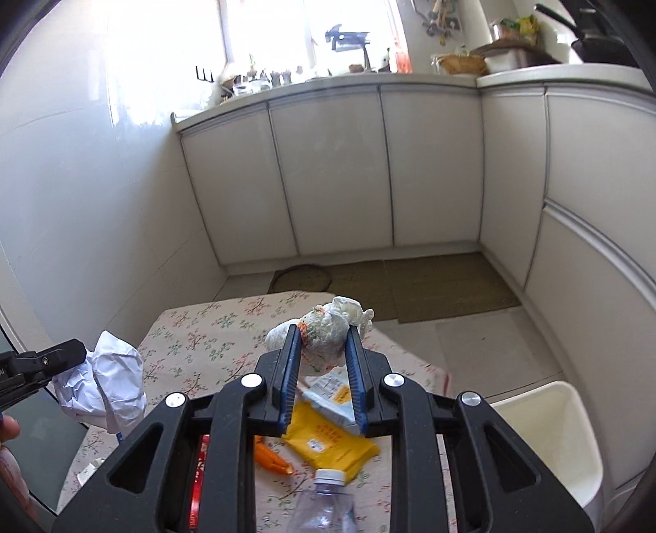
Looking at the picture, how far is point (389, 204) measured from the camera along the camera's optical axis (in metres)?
0.928

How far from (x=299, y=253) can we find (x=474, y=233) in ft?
2.548

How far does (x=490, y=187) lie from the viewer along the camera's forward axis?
78.4 centimetres

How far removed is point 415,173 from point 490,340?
2.092 ft

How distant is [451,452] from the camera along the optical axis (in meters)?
0.057

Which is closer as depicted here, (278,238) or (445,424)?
(445,424)

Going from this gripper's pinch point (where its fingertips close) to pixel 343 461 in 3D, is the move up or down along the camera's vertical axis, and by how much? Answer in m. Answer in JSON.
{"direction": "down", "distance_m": 0.185}

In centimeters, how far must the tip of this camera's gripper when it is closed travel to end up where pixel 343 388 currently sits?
21.1

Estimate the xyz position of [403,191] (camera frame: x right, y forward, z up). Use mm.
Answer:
(306, 894, 306)

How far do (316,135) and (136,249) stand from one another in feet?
2.370

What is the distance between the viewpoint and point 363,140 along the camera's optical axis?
2.638 feet

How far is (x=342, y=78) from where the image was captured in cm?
67.8

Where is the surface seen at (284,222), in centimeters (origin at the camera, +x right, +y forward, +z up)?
(-15.6, 100.7, 20.2)

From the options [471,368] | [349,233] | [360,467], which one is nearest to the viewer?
[360,467]

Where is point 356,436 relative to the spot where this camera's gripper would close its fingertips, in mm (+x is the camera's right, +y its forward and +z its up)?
(40, 132, -164)

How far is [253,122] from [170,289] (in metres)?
0.683

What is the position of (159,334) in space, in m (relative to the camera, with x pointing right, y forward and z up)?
(-0.387, 0.495, -0.147)

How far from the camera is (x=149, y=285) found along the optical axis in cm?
68.7

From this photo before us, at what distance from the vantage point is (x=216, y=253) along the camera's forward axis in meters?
1.120

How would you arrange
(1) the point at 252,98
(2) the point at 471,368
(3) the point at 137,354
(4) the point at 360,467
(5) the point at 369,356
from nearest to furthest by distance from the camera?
(5) the point at 369,356 → (3) the point at 137,354 → (4) the point at 360,467 → (2) the point at 471,368 → (1) the point at 252,98

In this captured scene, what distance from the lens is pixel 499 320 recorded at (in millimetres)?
682

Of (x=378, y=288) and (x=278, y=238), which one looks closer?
(x=378, y=288)

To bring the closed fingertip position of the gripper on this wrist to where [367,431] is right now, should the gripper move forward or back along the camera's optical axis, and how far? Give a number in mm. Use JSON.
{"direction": "back", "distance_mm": 65}

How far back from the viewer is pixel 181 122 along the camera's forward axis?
30.48 inches

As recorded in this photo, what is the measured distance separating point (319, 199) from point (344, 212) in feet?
0.367

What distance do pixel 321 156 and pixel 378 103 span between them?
0.290 m

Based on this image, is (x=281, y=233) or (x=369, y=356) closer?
(x=369, y=356)
